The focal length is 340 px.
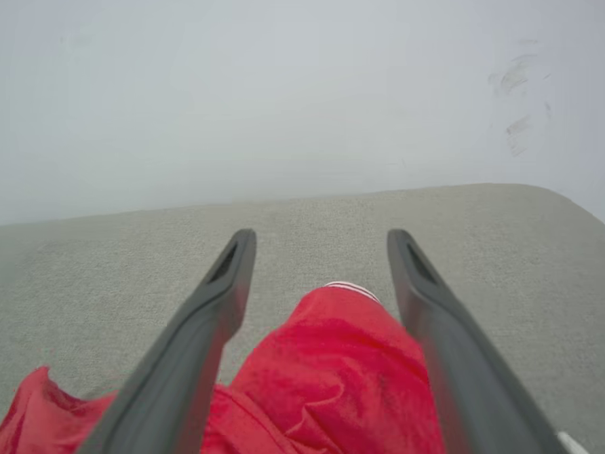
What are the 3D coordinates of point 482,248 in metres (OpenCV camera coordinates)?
(0.191, 0.022, 0.341)

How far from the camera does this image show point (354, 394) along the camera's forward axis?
0.614ft

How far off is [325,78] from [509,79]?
1.042 feet

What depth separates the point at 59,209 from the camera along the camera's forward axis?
75.8 cm

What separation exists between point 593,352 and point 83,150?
2.734 feet

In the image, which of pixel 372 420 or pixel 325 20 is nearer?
pixel 372 420

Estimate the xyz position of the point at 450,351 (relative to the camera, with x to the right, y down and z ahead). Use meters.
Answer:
(0.031, 0.026, 0.068)

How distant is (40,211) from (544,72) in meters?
1.07

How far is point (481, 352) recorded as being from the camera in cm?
6.6

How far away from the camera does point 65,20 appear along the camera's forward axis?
55.1 cm

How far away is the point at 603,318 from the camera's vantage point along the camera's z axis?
25.3 centimetres

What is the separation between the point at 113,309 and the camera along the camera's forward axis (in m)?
0.33

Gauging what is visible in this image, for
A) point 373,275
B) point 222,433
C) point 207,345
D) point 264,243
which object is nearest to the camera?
point 207,345

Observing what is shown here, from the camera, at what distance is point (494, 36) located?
511 mm

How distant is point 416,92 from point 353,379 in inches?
20.61

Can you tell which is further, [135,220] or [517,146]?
[517,146]

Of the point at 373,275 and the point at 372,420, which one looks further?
the point at 373,275

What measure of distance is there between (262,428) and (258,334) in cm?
11.0

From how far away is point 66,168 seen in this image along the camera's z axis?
700mm

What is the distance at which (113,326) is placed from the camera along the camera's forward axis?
1.015ft

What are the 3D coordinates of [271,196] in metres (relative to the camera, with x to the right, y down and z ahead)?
(-0.064, -0.065, 0.697)

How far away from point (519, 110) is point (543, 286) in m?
0.42

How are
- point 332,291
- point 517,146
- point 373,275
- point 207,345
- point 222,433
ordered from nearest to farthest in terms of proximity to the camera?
point 207,345 < point 222,433 < point 332,291 < point 373,275 < point 517,146
